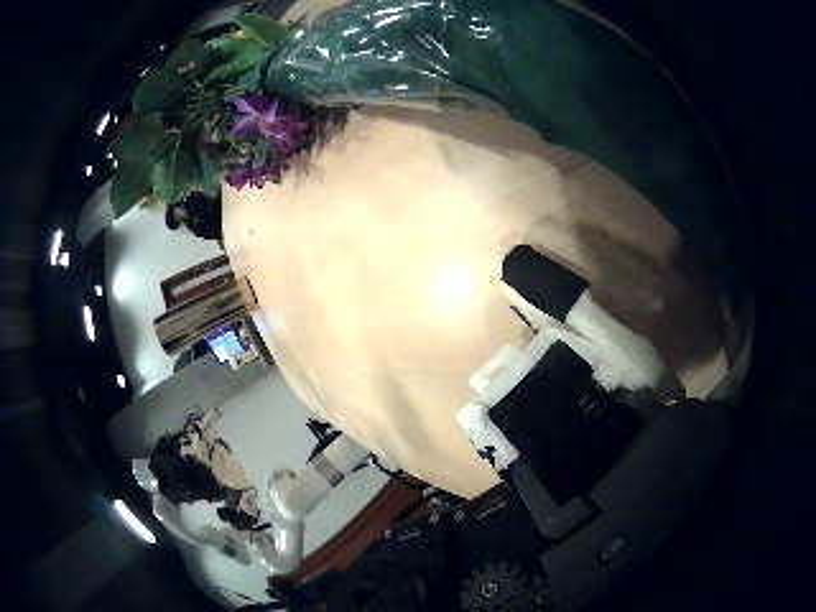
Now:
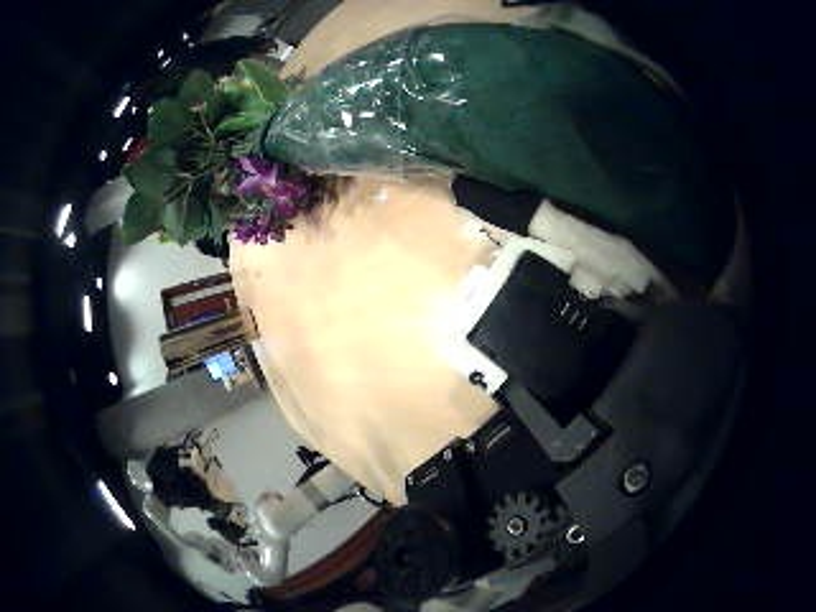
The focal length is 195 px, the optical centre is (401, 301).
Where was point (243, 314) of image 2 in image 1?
[241, 286]
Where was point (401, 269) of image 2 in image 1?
[426, 196]
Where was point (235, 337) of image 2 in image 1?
[235, 310]
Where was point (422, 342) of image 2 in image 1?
[452, 288]
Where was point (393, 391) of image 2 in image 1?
[413, 352]
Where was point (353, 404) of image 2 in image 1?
[364, 371]
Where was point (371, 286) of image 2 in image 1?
[385, 225]
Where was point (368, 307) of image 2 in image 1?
[382, 251]
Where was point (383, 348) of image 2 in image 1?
[402, 300]
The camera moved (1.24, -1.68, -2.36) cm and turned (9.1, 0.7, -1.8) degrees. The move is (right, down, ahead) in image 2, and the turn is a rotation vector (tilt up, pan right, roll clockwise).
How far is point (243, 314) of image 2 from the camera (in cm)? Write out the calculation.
In image 1: (241, 286)
Lens distortion: too large to triangulate
Depth by eye ≈ 44.4 cm
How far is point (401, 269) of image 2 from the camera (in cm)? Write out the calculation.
In image 1: (426, 196)
Lens distortion: too large to triangulate
Depth by eye ≈ 11.9 cm
